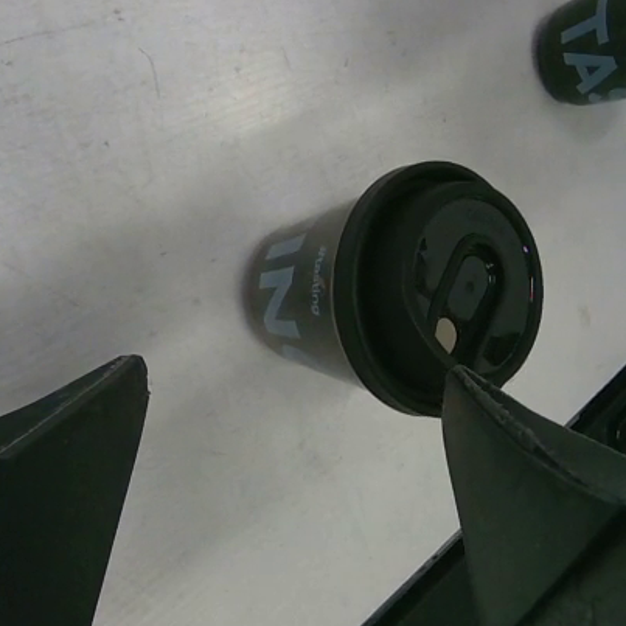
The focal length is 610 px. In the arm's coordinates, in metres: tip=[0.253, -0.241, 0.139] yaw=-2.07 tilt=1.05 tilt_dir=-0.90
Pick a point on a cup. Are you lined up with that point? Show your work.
Cup: pixel (413, 281)
Spot straight below the gripper: (132, 355)
Gap right in the picture ≈ 0.051 m
Gap up in the picture ≈ 0.026 m
Picture right, in the arm's axes = (cos(yaw), sin(yaw)) = (cos(-2.07), sin(-2.07)) = (-0.479, -0.878)
Picture up, in the arm's axes = (-sin(yaw), cos(yaw)) = (0.878, -0.479)
Move = gap right · picture right + gap up · picture up = 0.051 · (-0.479, -0.878) + 0.026 · (0.878, -0.479) = (-0.002, -0.057) m
Target = tip + move = (0.253, -0.241) + (-0.002, -0.057) = (0.251, -0.298) m
Length of the move = √((-0.002)² + (-0.057)²) = 0.057 m
Lined up (within 0.02 m)? 0.057 ≥ 0.02, so no
